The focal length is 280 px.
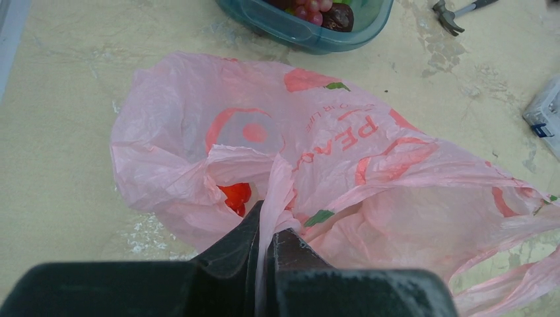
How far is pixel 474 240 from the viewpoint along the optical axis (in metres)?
0.199

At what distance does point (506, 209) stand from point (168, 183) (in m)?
0.219

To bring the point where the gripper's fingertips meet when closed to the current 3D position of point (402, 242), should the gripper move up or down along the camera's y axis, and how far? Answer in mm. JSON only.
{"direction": "down", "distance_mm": 37}

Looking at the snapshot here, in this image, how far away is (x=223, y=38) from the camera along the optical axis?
0.371 meters

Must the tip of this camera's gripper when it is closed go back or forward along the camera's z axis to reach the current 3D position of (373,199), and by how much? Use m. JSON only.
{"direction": "forward", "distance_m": 0.060}

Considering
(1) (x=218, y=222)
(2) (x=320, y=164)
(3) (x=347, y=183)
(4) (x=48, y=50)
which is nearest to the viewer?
(1) (x=218, y=222)

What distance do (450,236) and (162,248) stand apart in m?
0.280

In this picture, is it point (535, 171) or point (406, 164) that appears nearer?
point (406, 164)

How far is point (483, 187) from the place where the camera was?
7.43 inches

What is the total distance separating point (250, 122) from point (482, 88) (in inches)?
17.34

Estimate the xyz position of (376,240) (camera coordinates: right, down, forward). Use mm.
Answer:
(69, 59, 212)

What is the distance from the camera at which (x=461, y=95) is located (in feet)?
1.537

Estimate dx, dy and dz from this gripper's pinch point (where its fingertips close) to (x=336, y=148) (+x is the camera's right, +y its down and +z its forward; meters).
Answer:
(0.049, -0.034, 0.079)

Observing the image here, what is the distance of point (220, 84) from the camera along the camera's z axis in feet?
0.926

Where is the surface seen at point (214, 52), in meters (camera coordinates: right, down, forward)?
(-0.090, -0.140, 0.365)

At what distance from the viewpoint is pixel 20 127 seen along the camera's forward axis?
0.965 ft

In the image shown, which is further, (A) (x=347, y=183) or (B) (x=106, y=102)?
(B) (x=106, y=102)

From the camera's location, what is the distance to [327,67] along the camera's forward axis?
0.407 metres

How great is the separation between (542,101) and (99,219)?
692mm

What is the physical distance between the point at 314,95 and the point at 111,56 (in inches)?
9.68

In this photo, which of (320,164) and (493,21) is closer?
(320,164)

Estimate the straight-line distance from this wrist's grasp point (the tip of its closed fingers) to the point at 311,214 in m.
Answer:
0.051

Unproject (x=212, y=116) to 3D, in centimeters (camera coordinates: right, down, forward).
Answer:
(-6.6, -4.1, 26.2)

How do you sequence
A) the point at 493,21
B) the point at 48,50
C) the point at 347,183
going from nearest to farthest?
the point at 347,183
the point at 48,50
the point at 493,21

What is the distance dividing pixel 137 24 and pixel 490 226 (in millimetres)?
415

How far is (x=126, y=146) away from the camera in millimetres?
194

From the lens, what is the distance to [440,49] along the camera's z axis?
0.473 metres
